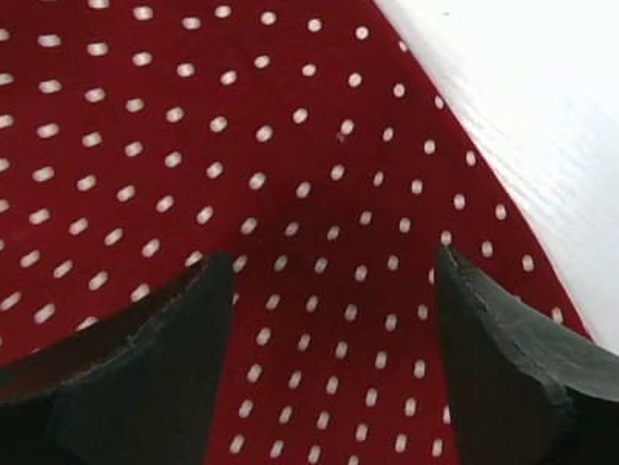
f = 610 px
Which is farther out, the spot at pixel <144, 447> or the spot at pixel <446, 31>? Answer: The spot at pixel <446, 31>
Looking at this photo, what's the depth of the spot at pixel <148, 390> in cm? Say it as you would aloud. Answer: Nine centimetres
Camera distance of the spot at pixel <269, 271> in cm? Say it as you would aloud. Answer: Seventeen centimetres
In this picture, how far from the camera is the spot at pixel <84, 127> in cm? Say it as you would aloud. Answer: Sixteen centimetres
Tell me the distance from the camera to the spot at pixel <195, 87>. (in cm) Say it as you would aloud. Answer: Sixteen centimetres
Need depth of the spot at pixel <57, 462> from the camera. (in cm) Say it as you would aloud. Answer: Seven centimetres
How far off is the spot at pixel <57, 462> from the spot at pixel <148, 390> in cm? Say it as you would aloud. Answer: Three centimetres
